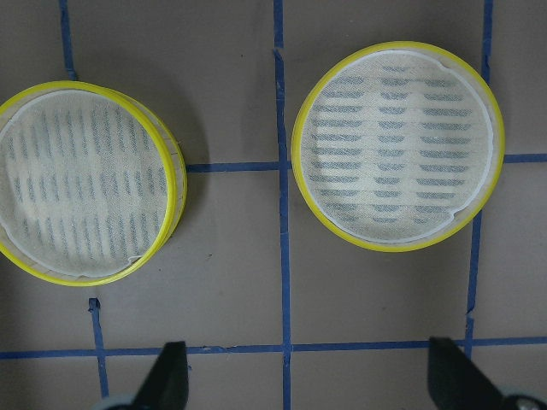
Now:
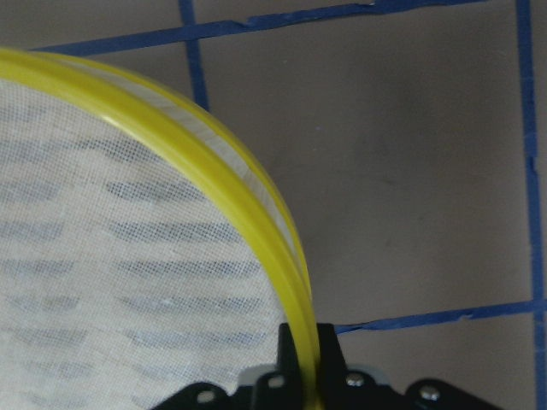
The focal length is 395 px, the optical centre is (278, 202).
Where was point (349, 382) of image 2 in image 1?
on the gripper
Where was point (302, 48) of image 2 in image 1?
out of view
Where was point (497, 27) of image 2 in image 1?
out of view
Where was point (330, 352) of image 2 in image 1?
on the gripper
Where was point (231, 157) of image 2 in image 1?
moved
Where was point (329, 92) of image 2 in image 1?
out of view
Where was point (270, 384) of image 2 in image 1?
on the gripper
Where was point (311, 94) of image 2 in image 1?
out of view
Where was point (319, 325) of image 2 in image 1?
on the gripper
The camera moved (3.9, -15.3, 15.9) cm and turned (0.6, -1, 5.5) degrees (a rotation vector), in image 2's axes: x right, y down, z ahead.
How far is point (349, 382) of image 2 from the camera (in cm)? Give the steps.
In image 1: it moves with the camera, so can't triangulate
Depth ≈ 11.2 cm
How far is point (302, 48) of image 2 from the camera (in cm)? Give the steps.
In image 1: out of view, so can't triangulate
Depth ≈ 28.2 cm
